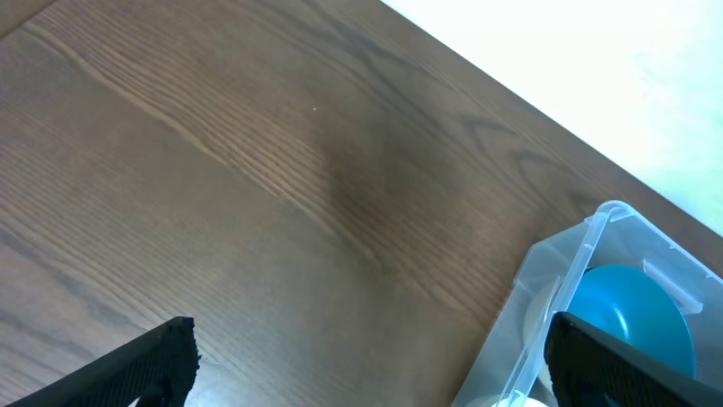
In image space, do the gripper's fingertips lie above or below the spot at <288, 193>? Below.
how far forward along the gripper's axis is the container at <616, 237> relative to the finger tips About 0.278 m.
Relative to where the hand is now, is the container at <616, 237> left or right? Right.
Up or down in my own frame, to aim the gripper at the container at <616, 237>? Down.
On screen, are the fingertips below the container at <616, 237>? Yes.
